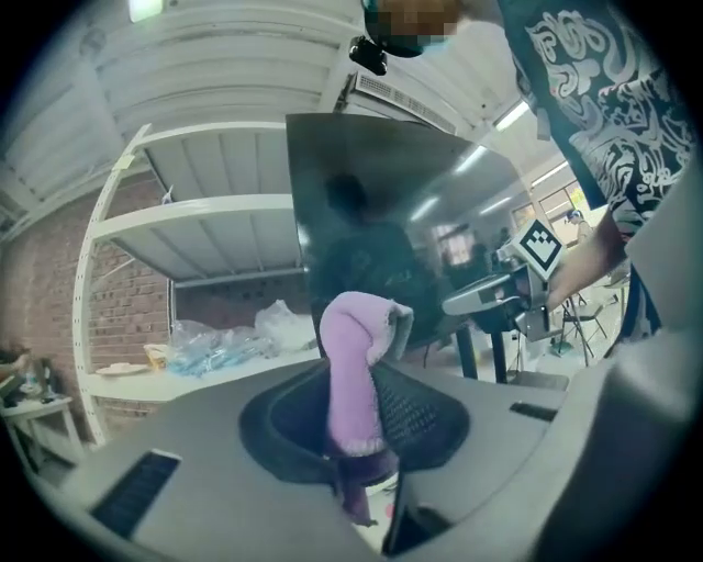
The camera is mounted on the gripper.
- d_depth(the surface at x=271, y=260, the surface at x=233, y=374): 19.3 inches.
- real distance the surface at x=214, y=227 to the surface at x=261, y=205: 7.7 inches.
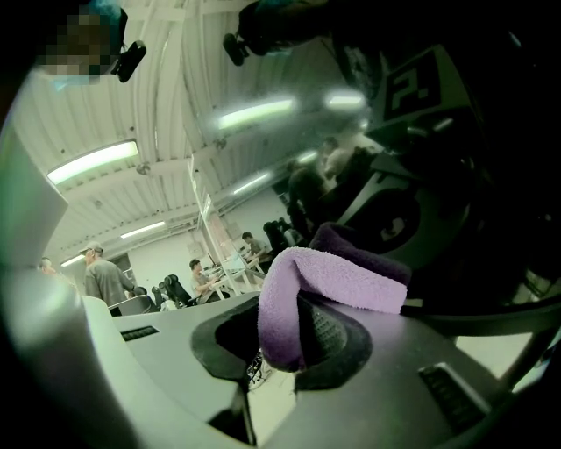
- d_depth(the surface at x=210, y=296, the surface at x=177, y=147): 18.4 inches.
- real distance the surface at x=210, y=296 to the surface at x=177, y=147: 110.3 inches.
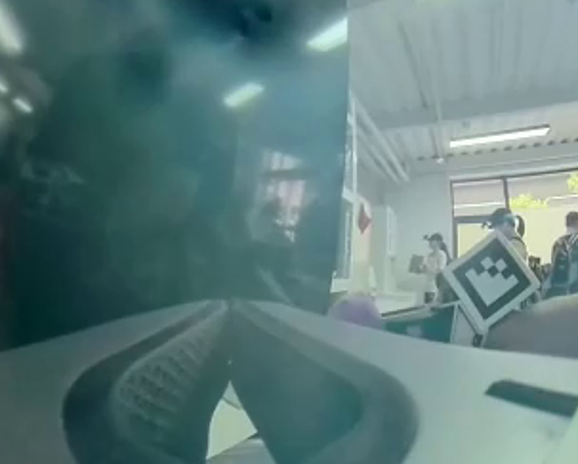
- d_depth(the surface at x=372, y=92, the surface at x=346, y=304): 109.2 inches.
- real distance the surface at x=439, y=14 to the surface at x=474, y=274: 105.6 inches.
